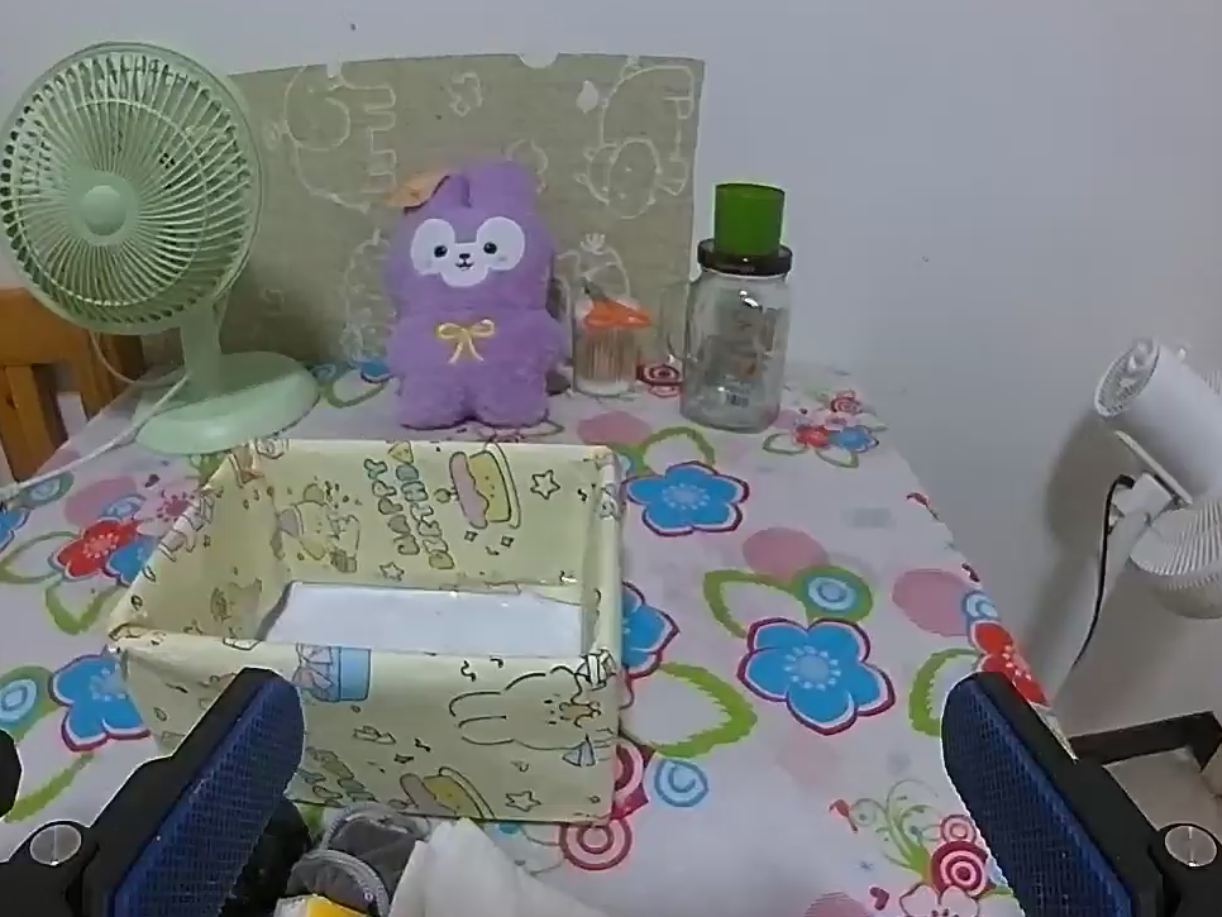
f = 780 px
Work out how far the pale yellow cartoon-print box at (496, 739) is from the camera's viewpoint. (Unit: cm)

The depth is 26.0 centimeters.

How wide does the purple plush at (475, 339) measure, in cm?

That'd be about 12.5 centimeters.

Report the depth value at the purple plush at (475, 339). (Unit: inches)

22.8 inches, roughly.

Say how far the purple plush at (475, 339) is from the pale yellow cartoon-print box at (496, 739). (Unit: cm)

It comes to 37.6 centimeters.

